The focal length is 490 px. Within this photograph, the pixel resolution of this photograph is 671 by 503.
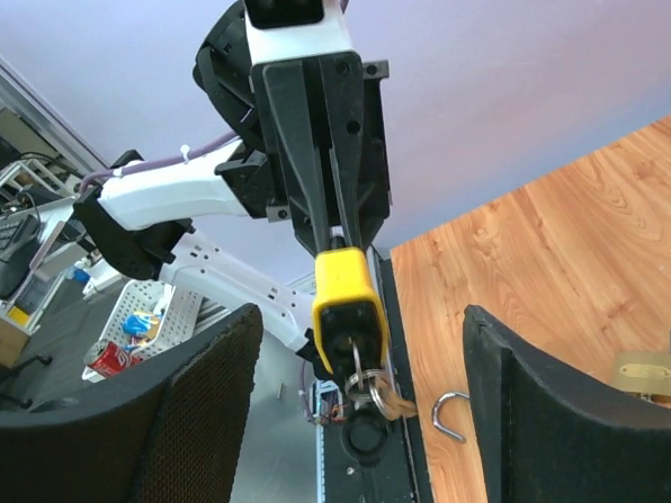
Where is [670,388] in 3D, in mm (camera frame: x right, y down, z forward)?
(344, 141, 462)

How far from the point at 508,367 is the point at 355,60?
20.9cm

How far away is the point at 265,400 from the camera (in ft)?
2.630

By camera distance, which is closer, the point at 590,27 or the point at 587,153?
the point at 590,27

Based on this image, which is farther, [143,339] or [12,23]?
[143,339]

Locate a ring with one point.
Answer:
(366, 382)

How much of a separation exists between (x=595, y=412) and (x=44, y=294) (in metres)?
4.833

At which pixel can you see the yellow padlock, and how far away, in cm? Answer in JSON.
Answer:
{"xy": [342, 297], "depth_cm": 19.5}

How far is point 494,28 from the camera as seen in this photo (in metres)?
0.712

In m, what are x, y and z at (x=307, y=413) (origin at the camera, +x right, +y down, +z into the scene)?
(-0.039, 0.241, 0.725)

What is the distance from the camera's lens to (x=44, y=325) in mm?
3944

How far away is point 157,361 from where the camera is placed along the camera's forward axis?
10.1 cm

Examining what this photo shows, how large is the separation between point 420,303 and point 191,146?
1.467 ft

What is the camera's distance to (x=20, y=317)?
3.938 metres

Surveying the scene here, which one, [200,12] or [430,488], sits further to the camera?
[200,12]

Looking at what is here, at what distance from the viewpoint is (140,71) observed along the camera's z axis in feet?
2.417

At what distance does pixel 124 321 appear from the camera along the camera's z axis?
115.1 centimetres

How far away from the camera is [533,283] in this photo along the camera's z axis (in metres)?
0.669

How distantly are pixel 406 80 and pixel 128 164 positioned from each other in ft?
1.454
